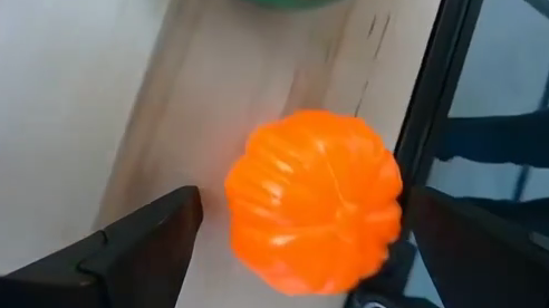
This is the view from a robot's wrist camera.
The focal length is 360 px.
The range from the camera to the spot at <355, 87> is 12.1 centimetres.
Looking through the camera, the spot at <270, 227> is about 9.2 centimetres away.
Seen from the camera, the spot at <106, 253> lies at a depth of 6.5 centimetres.
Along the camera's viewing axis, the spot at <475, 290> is 7.9 centimetres out.
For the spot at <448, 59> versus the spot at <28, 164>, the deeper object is the spot at <448, 59>.
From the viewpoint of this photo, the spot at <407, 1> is 12.5 centimetres away.
